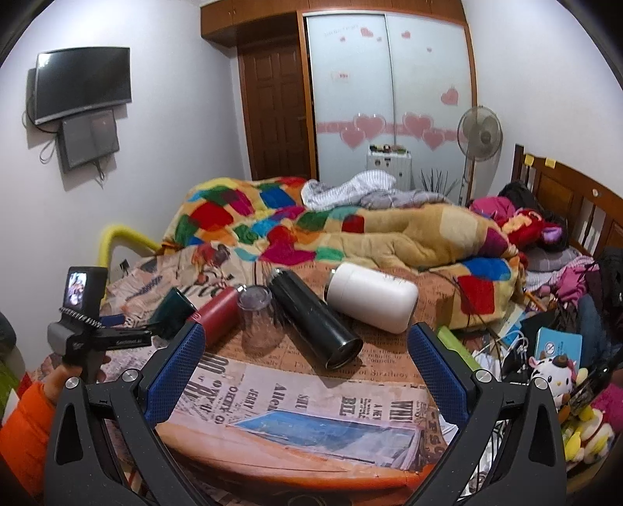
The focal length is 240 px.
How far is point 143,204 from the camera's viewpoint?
1371 millimetres

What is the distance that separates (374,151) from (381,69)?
2.612ft

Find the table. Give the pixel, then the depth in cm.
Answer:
[304,463], 20.5 cm

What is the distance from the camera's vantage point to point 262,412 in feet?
0.884

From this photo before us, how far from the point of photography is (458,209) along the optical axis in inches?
24.48

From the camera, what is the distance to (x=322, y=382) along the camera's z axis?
0.987 ft

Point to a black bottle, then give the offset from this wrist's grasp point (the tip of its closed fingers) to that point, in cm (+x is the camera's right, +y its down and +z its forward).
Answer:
(315,317), offset (1.6, 4.7, 19.7)

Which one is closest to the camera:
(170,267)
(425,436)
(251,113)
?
(425,436)

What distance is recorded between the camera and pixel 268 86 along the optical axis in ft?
7.442

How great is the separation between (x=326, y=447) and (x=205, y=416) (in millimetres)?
170

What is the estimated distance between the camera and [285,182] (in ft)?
3.905

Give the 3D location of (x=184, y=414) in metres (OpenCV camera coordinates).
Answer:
(-0.172, 0.226, 0.261)

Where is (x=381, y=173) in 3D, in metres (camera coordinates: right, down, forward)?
(0.378, -0.409, 1.087)

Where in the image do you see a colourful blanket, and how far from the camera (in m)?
[312, 230], 0.858 m

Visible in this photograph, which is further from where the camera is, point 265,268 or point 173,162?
point 173,162

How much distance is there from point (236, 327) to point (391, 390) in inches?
10.81

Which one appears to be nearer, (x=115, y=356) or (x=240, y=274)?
(x=115, y=356)

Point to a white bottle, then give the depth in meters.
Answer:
(372, 298), 0.333 meters

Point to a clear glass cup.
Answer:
(259,319)

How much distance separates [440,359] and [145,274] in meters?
0.909

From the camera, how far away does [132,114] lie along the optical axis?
1093 millimetres

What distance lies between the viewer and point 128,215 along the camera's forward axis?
124.7 centimetres
